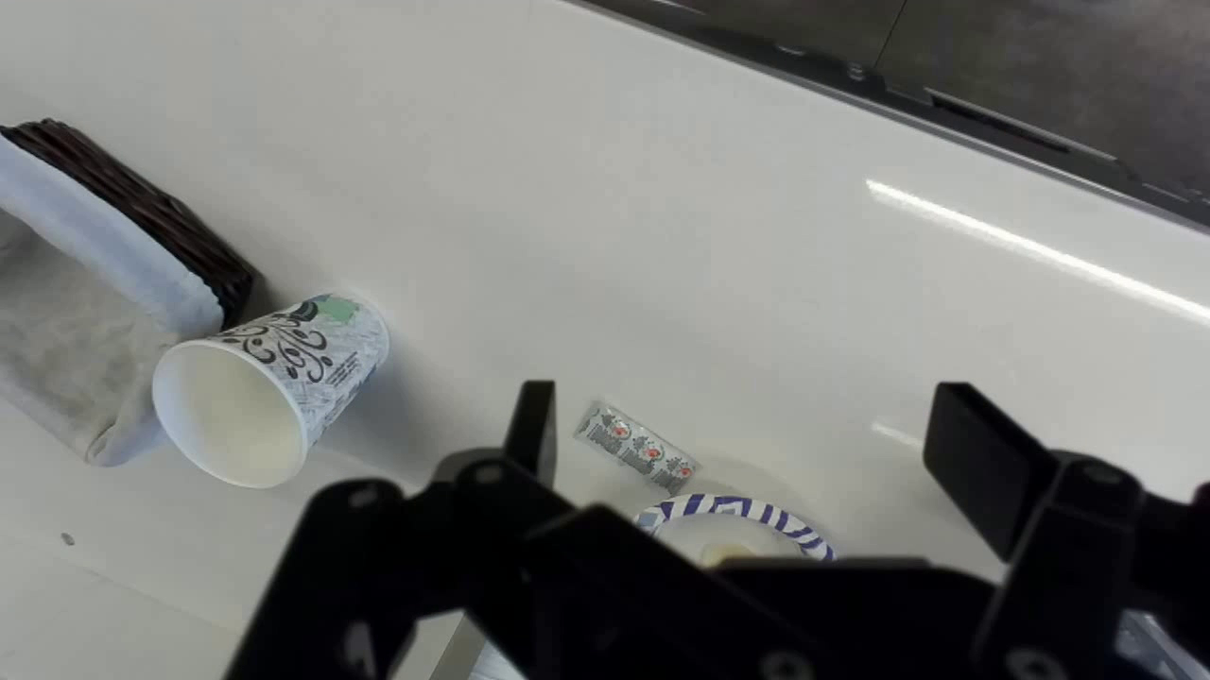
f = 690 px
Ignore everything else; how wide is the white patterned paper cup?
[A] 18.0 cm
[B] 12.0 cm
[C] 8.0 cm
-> [C] 8.0 cm
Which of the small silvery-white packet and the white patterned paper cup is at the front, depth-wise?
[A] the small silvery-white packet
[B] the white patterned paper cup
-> [B] the white patterned paper cup
